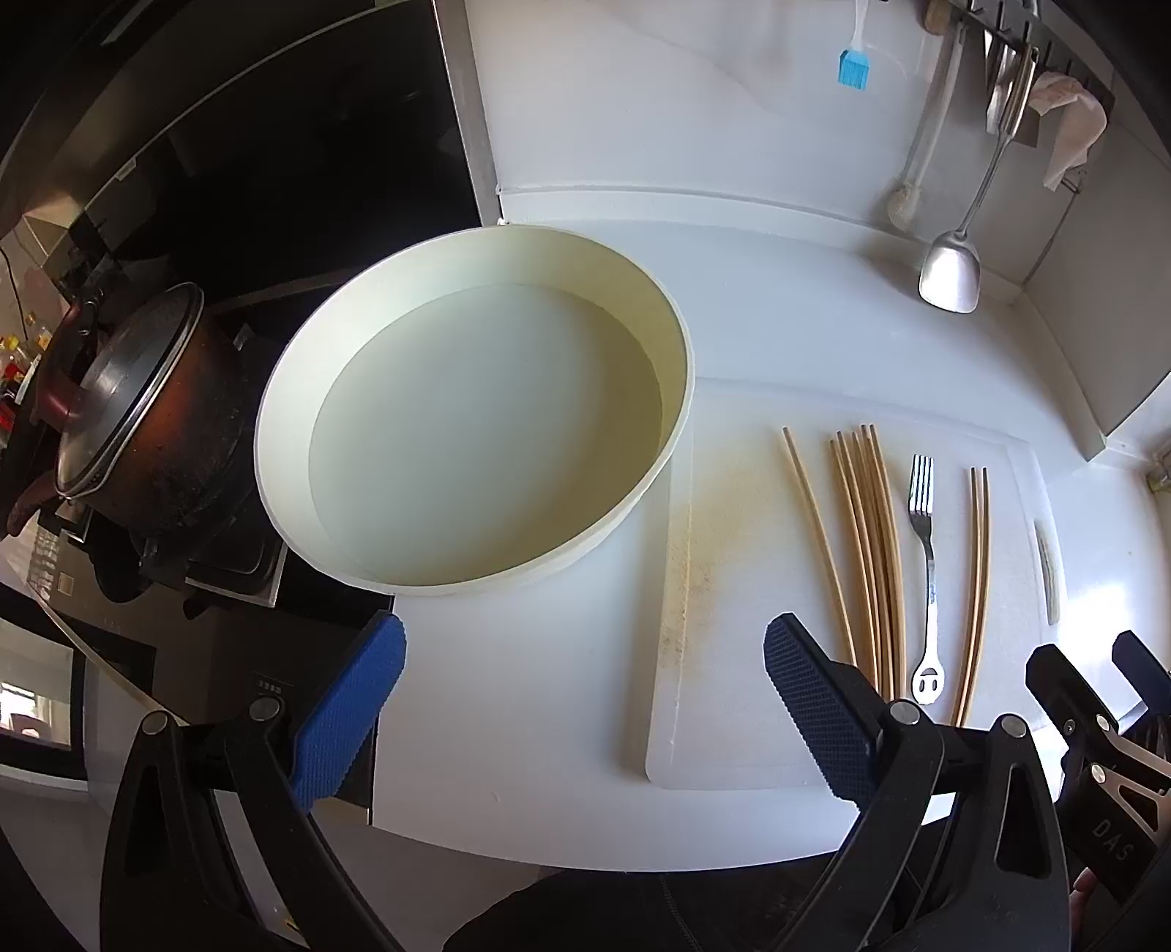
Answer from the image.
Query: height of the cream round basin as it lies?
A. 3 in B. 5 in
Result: A. 3 in
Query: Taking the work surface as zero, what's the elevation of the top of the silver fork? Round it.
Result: 1 in
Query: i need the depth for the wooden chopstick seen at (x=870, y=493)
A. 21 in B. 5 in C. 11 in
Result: C. 11 in
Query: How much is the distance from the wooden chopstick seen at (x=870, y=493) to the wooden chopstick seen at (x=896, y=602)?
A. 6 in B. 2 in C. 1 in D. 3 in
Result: D. 3 in
